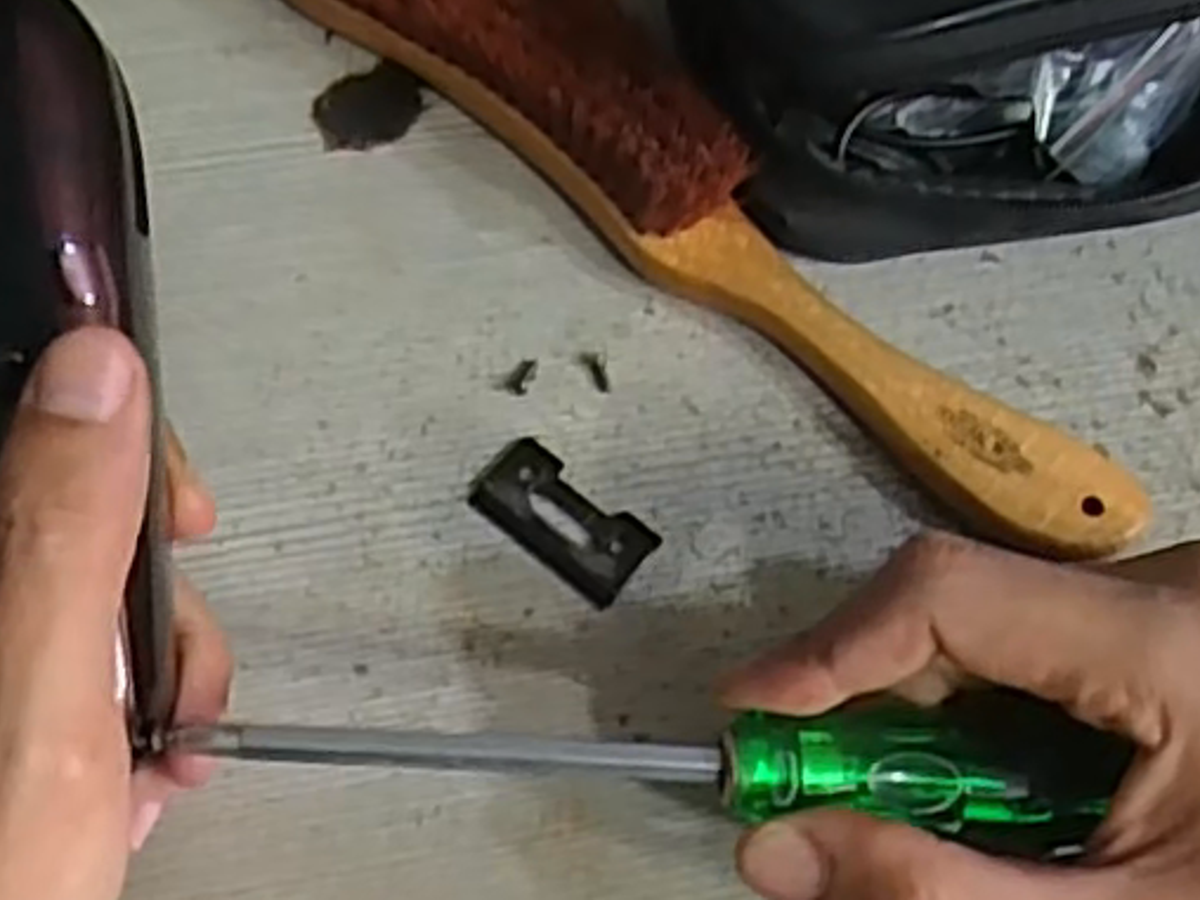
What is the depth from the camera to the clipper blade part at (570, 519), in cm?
30.8
